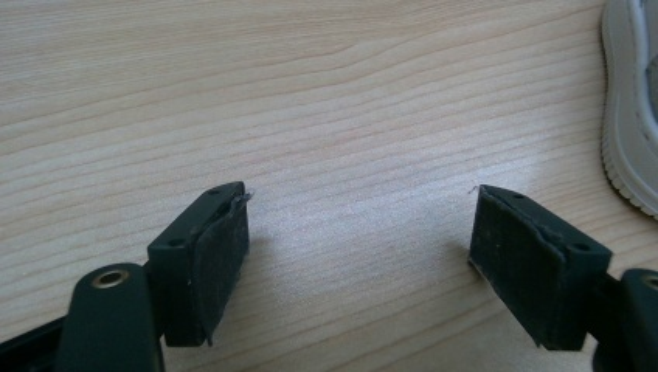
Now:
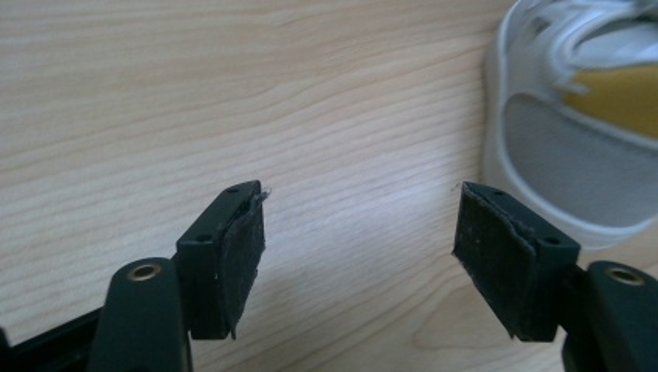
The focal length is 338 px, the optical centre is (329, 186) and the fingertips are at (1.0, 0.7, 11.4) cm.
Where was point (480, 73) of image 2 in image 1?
[595, 36]
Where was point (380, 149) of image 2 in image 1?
[476, 116]
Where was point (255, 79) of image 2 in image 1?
[332, 36]
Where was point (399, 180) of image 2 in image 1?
[499, 151]
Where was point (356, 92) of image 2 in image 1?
[445, 52]
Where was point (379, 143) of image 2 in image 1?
[474, 109]
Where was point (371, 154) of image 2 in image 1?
[465, 120]
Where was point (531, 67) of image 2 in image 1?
out of view
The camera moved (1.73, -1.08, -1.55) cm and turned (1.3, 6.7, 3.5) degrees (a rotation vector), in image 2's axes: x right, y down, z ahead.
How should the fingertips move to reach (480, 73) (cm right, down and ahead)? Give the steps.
Match in image 1: (595, 36)
Lens distortion: small
Without the rotation = (595, 36) rotated by (-1.3, -6.7, -3.5) degrees = (526, 43)
Parallax in x = 526 - 480 = 46 px
Pixels from centre = 526 - 329 = 197 px
Depth = (focal length * move right - pixels from centre * move ahead) / parallax = (338 * 1.73 - 197 * (-1.55)) / 46 = (584.74 - (-305.35)) / 46 = 890.09 / 46 = 19.3 cm
Right of the camera = (x - centre x) * depth / focal length = (480 - 329) * 19.3 / 338 = 8.6 cm
Down from the camera = (y - centre y) * depth / focal length = (73 - 186) * 19.3 / 338 = -6.5 cm
From the fingertips = (right, down, depth) - fingertips = (8.6, -6.5, 19.3) - (1.0, 0.7, 11.4) = (7.6, -7.2, 7.9) cm
Between the fingers? no
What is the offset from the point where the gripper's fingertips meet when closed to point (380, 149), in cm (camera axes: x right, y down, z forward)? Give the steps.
Match in image 1: (476, 116)
Lens distortion: small
Without the rotation = (476, 116) rotated by (-1.3, -6.7, -3.5) degrees = (427, 119)
Parallax in x = 427 - 380 = 47 px
Pixels from centre = 427 - 329 = 98 px
Depth = (focal length * move right - pixels from centre * move ahead) / parallax = (338 * 1.73 - 98 * (-1.55)) / 47 = (584.74 - (-151.9)) / 47 = 736.64 / 47 = 15.7 cm
Right of the camera = (x - centre x) * depth / focal length = (380 - 329) * 15.7 / 338 = 2.4 cm
Down from the camera = (y - centre y) * depth / focal length = (149 - 186) * 15.7 / 338 = -1.7 cm
From the fingertips = (right, down, depth) - fingertips = (2.4, -1.7, 15.7) - (1.0, 0.7, 11.4) = (1.4, -2.4, 4.3) cm
Between the fingers? no
